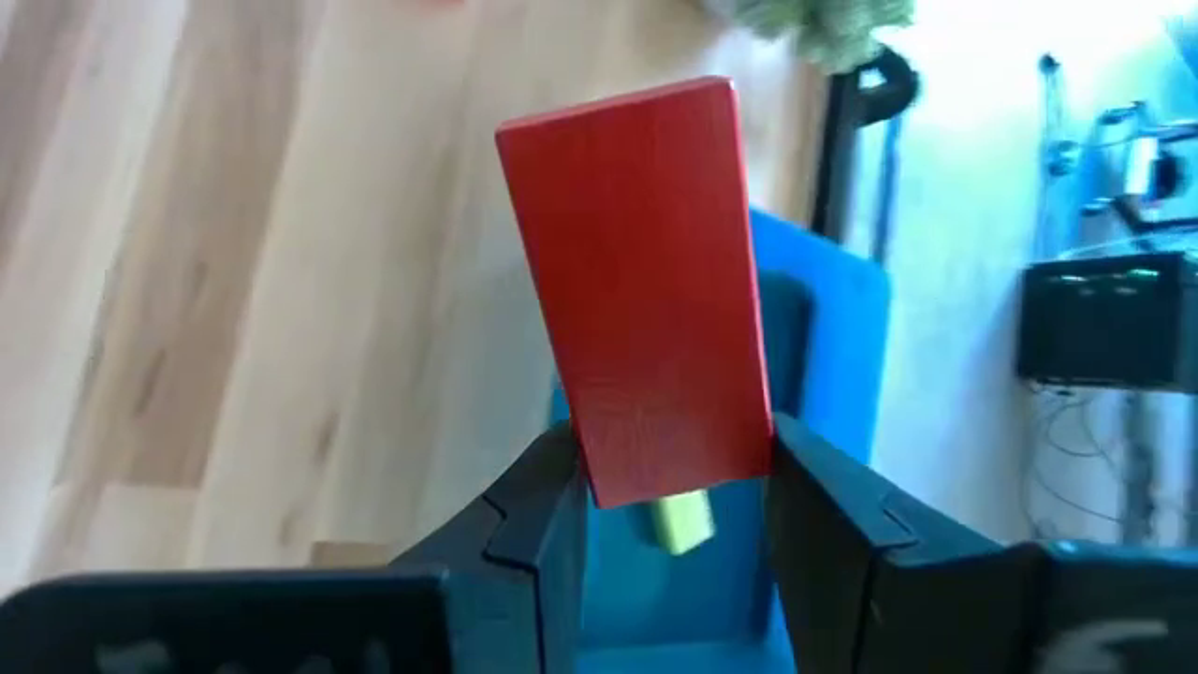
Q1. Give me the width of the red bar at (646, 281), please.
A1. around 3.1 centimeters

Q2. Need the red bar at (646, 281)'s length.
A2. around 6.1 centimeters

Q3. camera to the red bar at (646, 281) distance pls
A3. around 8.7 centimeters

